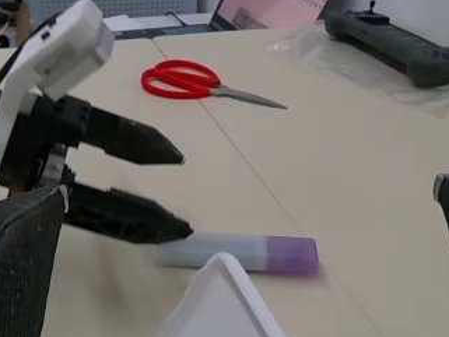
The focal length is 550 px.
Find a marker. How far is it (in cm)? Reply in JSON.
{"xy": [260, 253], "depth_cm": 37.4}
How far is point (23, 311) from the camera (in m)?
0.079
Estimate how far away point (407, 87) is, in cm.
68.0
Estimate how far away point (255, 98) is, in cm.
62.8
